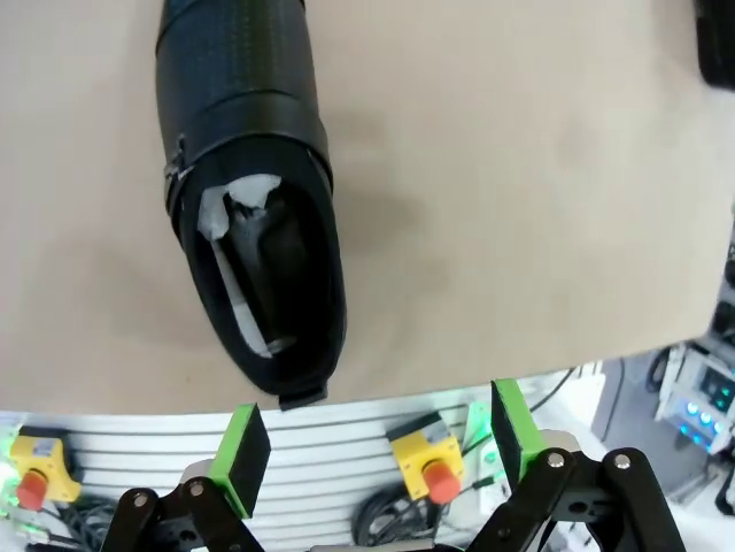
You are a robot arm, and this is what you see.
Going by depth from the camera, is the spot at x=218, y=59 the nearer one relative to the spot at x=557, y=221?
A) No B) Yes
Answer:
B)
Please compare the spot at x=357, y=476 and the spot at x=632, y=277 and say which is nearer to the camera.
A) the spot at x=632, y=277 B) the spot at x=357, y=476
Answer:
A)
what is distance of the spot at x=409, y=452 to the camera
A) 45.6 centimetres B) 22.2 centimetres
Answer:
A)
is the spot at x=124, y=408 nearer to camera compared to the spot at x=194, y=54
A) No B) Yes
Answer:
A)
